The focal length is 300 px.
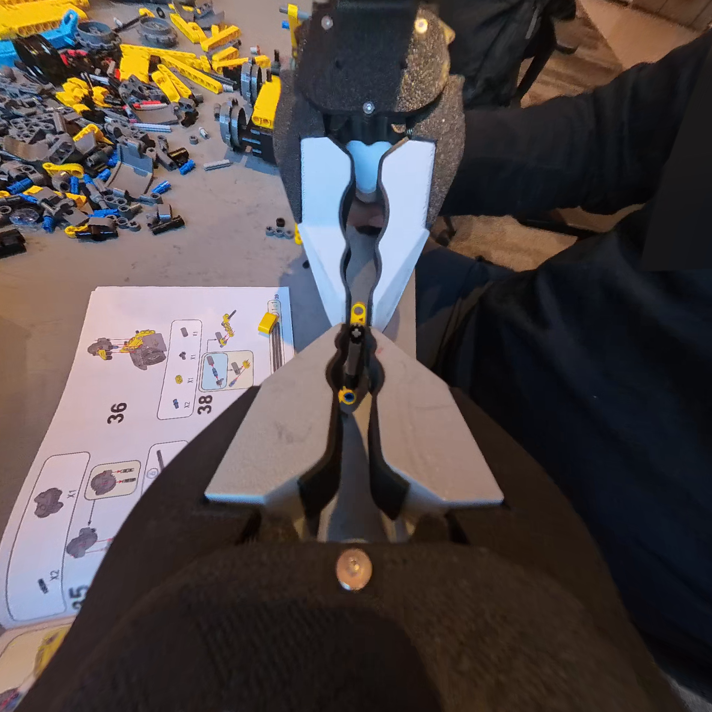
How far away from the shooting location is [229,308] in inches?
8.54

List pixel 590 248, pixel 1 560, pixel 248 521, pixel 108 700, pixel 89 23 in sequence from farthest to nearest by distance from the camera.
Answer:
pixel 89 23, pixel 590 248, pixel 1 560, pixel 248 521, pixel 108 700

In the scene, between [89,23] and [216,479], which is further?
[89,23]

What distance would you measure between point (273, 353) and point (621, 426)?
223 mm

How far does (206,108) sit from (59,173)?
0.160 m

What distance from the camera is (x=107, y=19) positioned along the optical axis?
0.349m

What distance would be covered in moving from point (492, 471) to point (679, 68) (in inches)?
15.08

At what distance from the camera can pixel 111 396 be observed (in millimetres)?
172

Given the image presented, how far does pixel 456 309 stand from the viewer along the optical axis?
39.8 centimetres

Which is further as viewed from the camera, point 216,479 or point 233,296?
point 233,296

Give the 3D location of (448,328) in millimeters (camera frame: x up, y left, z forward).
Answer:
(35, -118, 384)

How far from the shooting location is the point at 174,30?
34.9 centimetres

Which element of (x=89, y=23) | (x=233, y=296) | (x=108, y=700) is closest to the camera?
(x=108, y=700)

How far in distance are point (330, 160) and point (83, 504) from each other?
0.200 m

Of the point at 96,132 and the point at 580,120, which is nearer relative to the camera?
the point at 96,132

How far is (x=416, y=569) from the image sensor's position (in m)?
0.049

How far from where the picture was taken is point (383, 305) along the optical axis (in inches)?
5.98

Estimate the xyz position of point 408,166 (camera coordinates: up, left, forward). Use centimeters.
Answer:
(9.1, -2.5, 14.7)

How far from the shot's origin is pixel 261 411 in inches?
3.39

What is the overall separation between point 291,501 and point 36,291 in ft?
0.792

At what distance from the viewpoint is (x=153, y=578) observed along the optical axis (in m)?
0.052

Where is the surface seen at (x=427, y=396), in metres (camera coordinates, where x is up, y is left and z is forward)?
(-0.012, -0.022, 0.091)

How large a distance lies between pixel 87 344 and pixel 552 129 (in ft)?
1.360
